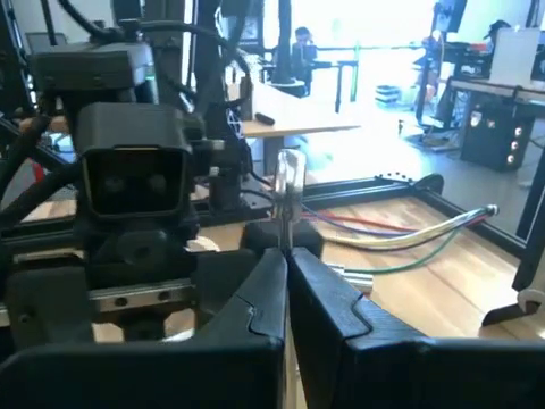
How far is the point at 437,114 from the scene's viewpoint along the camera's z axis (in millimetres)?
3822

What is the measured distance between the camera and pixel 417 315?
0.43m

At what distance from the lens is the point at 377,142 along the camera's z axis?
3.87m

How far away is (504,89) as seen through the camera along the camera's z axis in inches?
111.22

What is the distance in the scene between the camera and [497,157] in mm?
3089

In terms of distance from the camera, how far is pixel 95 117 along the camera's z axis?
0.16m

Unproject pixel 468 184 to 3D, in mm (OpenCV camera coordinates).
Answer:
(1493, -152, 2858)

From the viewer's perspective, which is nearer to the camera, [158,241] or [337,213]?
[158,241]

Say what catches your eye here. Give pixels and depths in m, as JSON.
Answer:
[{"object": "slim silver wrench", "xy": [290, 195], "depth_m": 0.111}]

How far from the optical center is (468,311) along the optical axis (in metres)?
0.43

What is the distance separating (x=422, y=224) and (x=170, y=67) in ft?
1.59

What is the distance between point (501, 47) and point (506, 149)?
79.0 centimetres

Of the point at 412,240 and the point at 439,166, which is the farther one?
the point at 439,166

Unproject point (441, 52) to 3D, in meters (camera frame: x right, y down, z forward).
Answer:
(1.617, -1.457, 3.572)

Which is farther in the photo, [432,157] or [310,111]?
[432,157]

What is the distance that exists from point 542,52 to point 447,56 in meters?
0.75

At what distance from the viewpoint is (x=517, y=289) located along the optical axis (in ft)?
1.42

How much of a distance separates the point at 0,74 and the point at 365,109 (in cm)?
359.2
